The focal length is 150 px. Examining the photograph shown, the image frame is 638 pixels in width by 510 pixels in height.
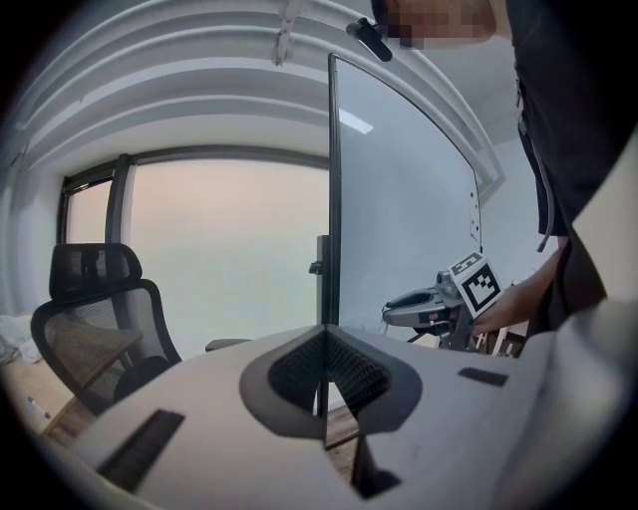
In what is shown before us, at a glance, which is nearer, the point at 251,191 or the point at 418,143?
the point at 418,143

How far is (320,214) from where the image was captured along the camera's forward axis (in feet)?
3.443

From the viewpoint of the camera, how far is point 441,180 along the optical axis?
0.446m

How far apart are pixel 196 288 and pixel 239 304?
0.293m

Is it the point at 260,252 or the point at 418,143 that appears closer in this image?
the point at 418,143

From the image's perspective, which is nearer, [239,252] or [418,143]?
[418,143]

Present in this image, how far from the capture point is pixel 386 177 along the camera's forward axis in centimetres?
31.9

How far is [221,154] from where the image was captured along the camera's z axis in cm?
76.1

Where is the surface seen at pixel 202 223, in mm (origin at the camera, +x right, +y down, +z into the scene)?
(-724, -183, 773)

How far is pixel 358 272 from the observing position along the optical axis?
296 mm

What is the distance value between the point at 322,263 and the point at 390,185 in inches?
9.94

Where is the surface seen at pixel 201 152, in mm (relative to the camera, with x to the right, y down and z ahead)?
(-755, -638, 696)

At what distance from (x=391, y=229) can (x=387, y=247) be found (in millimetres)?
44

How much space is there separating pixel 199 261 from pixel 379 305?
3.244 feet

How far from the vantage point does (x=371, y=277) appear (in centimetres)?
31.1

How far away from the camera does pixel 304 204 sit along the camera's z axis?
100.5 centimetres

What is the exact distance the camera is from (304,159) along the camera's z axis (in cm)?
95.6

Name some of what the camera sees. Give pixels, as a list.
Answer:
- black mesh chair (92, 316)
